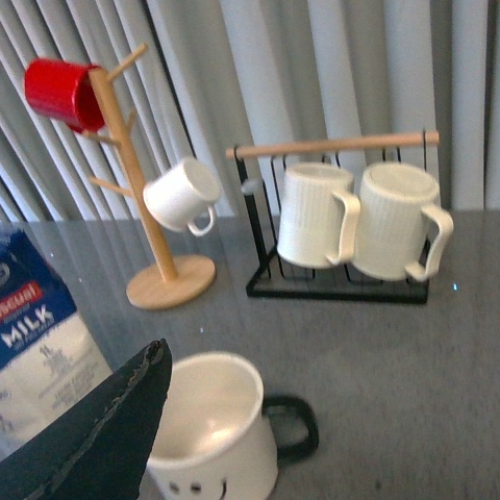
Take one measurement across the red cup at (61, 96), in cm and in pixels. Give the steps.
True size ≈ 8.2 cm
Opposite edges: (25, 96), (95, 96)
Size in the image = 95 − 25 = 70 px
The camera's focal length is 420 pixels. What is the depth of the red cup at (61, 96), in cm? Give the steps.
Depth = focal length × true size / size in the image = 420 × 8.2 / 70 = 49.2 cm
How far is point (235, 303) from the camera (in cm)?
53.8
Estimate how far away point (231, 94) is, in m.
0.68
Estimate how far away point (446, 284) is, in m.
0.50
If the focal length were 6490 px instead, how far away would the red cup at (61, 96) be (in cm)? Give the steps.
Depth = focal length × true size / size in the image = 6490 × 8.2 / 70 = 760.3 cm
